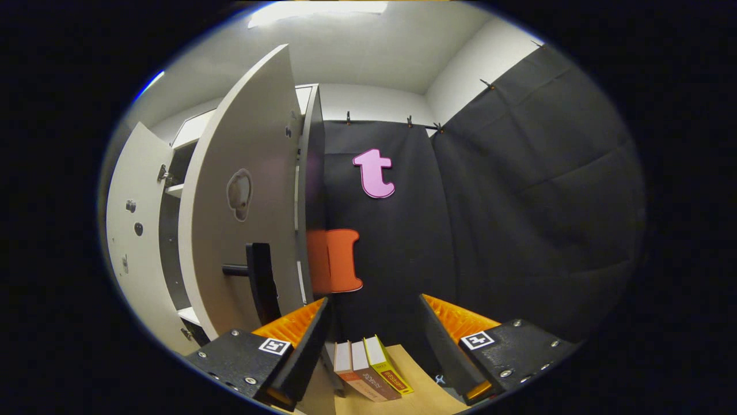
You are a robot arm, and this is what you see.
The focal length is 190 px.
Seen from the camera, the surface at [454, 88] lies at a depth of 1415 millimetres.
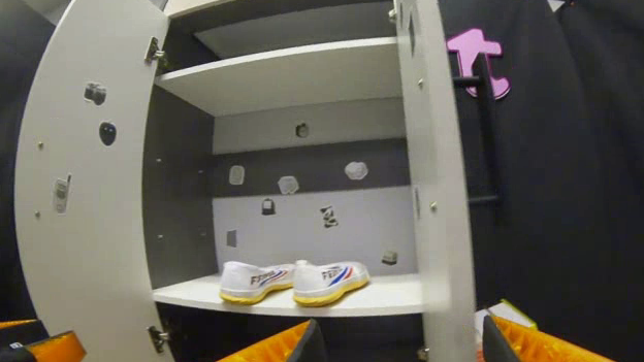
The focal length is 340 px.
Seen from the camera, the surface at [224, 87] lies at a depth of 662 millimetres.
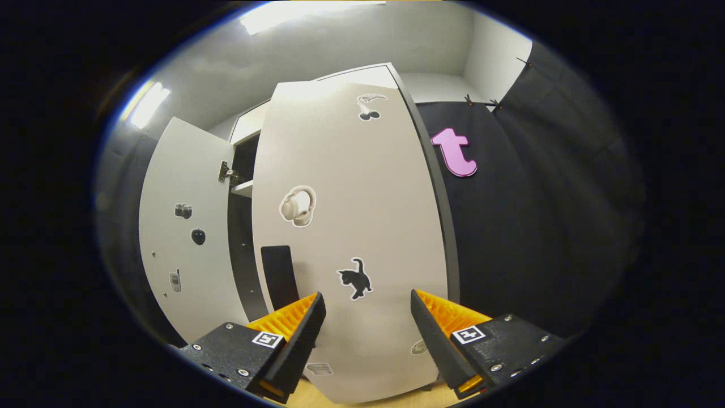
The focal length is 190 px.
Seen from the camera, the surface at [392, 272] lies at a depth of 251 millimetres.
